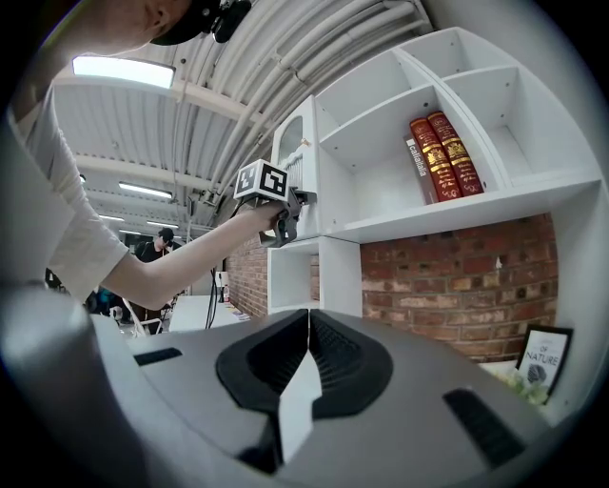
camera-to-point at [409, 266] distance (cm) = 46.3
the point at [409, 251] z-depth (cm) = 46.9
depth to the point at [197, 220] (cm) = 346.3
